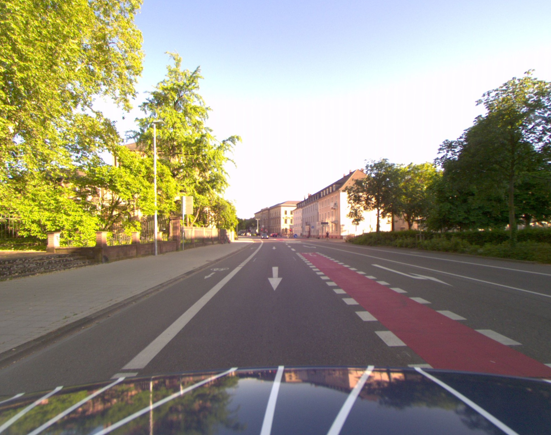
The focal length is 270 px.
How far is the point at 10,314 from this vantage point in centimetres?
528

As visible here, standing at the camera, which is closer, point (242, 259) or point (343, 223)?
point (242, 259)

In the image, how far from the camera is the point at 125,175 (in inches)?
645

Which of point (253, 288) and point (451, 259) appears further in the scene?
point (451, 259)

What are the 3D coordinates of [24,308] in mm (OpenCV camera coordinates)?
(-5441, 1973, 5766)

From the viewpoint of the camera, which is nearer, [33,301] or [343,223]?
[33,301]

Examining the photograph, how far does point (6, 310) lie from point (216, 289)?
4.44m

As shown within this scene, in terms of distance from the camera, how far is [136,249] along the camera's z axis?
50.2 ft

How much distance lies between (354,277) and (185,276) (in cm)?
621

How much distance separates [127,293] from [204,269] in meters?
5.05

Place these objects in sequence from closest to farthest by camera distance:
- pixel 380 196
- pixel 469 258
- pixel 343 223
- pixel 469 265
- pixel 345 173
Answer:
pixel 469 265, pixel 469 258, pixel 380 196, pixel 343 223, pixel 345 173

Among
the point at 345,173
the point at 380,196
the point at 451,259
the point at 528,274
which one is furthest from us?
the point at 345,173

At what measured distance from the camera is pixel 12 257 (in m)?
11.5

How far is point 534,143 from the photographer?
519 inches

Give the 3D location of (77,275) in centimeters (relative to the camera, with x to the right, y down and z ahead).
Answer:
(-733, 215, 989)

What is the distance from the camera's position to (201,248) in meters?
25.3

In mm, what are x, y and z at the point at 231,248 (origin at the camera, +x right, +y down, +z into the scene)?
(-4619, 3235, 27614)

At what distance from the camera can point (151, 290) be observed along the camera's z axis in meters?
7.64

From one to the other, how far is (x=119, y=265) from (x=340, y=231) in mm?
53104

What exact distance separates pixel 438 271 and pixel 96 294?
11727mm

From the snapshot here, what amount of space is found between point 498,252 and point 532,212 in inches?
537

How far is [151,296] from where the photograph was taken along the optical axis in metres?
6.98

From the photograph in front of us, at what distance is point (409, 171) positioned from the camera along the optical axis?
45271 millimetres
